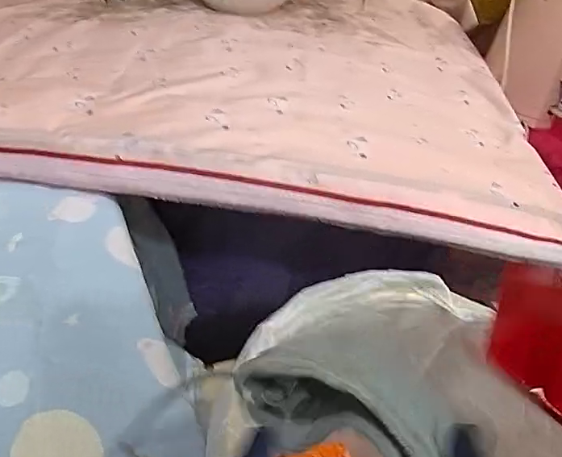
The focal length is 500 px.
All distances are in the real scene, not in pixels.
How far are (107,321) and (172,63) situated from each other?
1.069 ft

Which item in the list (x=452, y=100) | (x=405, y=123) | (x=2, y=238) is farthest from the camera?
(x=452, y=100)

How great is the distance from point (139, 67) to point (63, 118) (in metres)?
0.133

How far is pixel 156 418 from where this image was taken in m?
0.248

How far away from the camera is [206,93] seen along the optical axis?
46.5 centimetres

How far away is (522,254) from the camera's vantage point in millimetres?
378

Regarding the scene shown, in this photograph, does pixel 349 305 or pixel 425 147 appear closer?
pixel 349 305

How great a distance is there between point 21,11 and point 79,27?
152mm

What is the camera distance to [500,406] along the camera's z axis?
0.334 m

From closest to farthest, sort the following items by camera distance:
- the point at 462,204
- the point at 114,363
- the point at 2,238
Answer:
the point at 114,363
the point at 2,238
the point at 462,204

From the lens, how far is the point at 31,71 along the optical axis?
0.471 m

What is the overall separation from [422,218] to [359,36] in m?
0.419

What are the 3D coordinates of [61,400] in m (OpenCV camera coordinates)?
(-0.125, 0.089, 0.245)

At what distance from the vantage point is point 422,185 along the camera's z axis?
1.288 feet

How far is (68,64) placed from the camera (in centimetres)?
49.3

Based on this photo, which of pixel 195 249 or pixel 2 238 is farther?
pixel 195 249

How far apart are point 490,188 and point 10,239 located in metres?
0.396

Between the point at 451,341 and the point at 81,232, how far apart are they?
0.284 m

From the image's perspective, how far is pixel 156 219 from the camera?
553mm

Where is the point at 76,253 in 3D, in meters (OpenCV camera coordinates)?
(-0.146, 0.013, 0.333)

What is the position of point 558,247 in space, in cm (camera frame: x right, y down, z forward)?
(23.6, 1.0, 37.9)

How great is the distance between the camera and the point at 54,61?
0.495 metres

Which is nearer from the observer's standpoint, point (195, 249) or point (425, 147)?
point (425, 147)
